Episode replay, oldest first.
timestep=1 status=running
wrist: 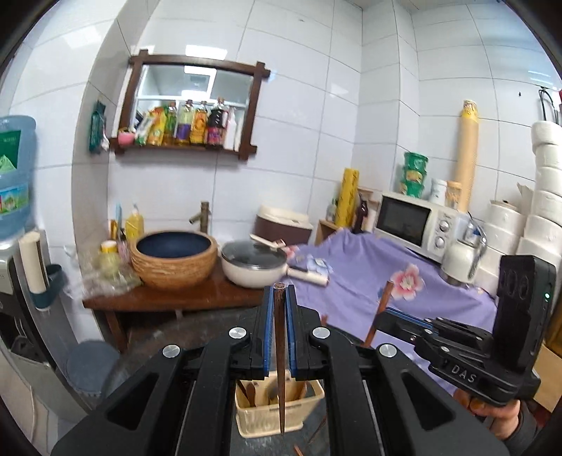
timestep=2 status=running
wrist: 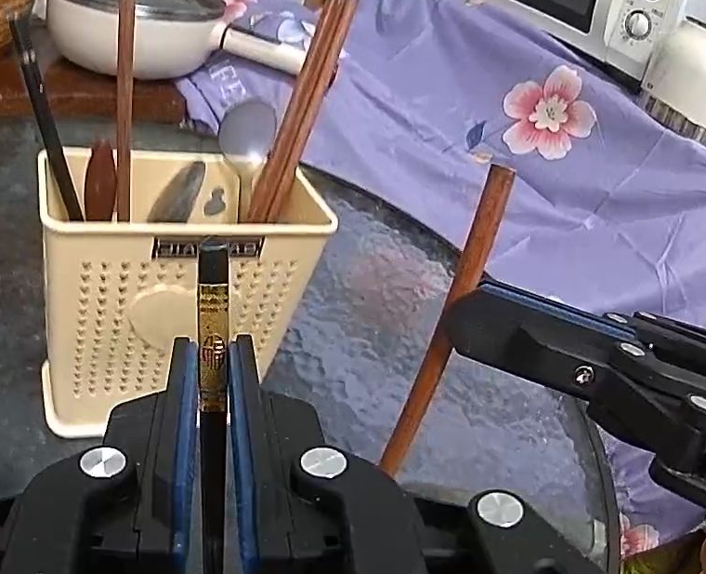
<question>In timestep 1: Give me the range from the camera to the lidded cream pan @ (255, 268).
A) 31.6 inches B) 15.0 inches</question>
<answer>A) 31.6 inches</answer>
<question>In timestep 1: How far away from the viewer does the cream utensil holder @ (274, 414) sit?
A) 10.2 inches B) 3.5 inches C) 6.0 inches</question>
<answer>A) 10.2 inches</answer>
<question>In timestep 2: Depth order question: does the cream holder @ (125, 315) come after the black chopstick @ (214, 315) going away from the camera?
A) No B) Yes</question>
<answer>B) Yes</answer>
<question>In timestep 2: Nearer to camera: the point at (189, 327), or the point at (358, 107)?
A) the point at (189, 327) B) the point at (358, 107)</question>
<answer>A) the point at (189, 327)</answer>
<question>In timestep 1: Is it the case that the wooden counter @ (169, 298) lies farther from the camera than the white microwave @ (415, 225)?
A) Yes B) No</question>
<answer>B) No</answer>
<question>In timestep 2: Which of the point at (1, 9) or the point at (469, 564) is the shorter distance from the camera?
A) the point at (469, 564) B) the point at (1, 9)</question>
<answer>A) the point at (469, 564)</answer>
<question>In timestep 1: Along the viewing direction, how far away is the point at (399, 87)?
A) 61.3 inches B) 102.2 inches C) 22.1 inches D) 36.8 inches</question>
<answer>D) 36.8 inches</answer>
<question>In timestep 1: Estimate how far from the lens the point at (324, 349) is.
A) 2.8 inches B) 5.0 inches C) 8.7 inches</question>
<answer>A) 2.8 inches</answer>
